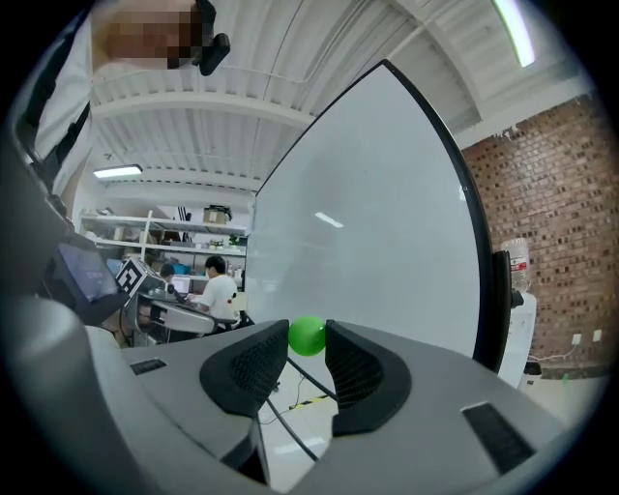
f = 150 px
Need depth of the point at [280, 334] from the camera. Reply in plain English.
It's roughly 9.2 cm from the lens.

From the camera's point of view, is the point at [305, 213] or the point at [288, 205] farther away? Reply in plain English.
The point at [288, 205] sits farther back.

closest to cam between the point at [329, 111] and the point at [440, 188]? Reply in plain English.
The point at [440, 188] is nearer the lens.

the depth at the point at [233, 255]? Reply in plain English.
Close to 243.0 cm.

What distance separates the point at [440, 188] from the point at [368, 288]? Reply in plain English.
It comes to 21.6 cm.

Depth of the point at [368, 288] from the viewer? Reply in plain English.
26.5 cm.

